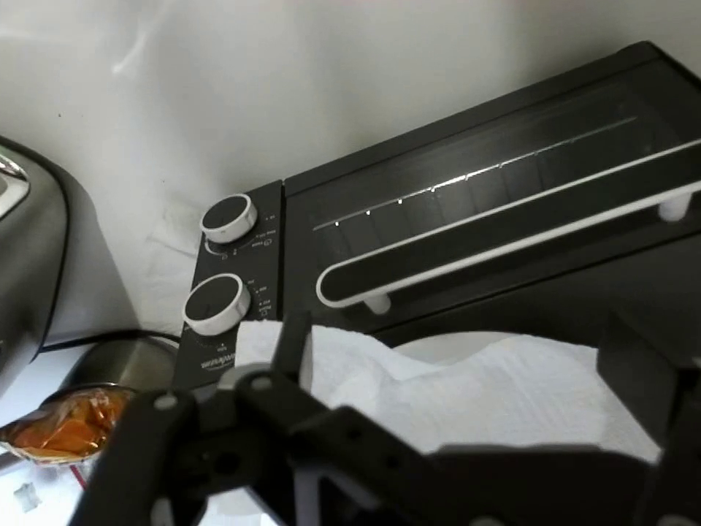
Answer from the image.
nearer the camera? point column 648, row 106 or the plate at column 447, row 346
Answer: Looking at point column 648, row 106 and the plate at column 447, row 346, the camera sits closer to the plate at column 447, row 346.
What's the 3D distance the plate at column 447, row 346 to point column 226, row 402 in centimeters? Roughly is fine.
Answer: Straight-line distance, the plate at column 447, row 346 to point column 226, row 402: 17 cm.
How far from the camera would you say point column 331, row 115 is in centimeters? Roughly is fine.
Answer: The estimated depth of point column 331, row 115 from the camera is 43 cm.
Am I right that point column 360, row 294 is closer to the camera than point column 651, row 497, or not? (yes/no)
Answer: no
